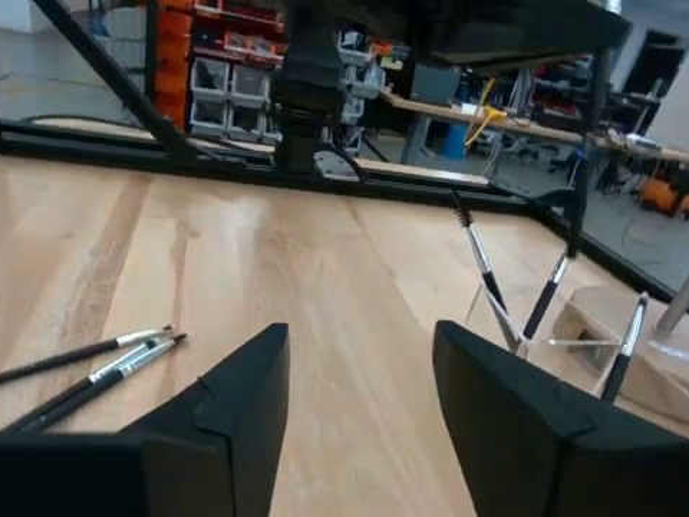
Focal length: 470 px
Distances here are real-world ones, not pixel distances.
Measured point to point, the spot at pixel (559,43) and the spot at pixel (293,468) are 23.9 centimetres apart.
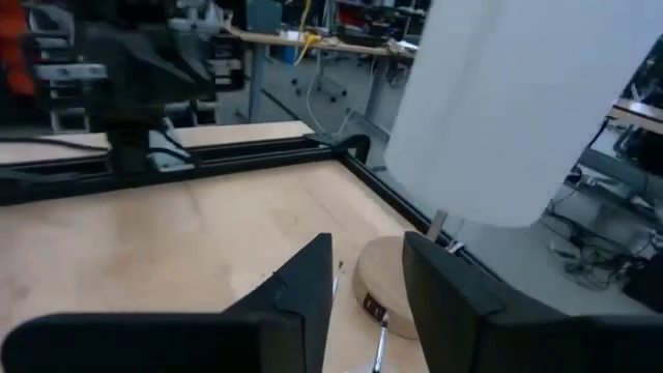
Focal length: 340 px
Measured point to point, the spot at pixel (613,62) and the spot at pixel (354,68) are 449.4 centimetres apart.
